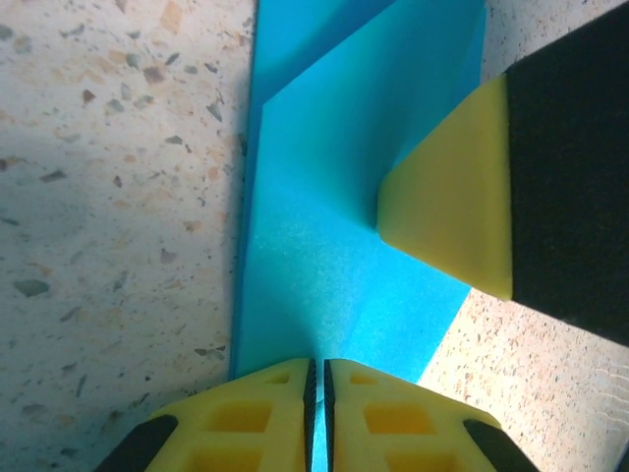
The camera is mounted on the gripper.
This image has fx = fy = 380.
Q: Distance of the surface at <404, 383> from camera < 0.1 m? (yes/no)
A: Yes.
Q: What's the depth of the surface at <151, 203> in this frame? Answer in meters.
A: Around 0.070 m.
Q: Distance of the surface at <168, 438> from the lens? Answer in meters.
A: Around 0.058 m.
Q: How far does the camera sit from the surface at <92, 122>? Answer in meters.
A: Around 0.063 m.
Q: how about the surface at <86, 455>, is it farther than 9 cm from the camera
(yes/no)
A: No.
